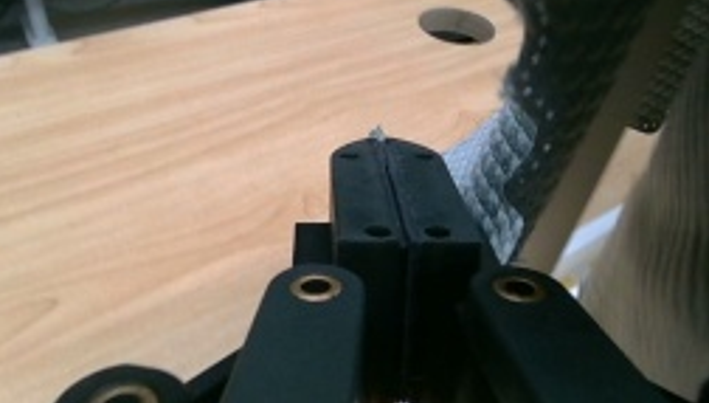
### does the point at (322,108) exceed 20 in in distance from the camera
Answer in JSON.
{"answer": false}

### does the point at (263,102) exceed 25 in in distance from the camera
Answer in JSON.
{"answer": false}

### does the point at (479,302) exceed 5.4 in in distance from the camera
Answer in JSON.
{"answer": false}

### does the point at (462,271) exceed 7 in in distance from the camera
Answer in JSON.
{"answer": false}

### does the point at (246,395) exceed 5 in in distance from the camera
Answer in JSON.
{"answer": false}

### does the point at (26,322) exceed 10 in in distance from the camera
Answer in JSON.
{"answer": false}

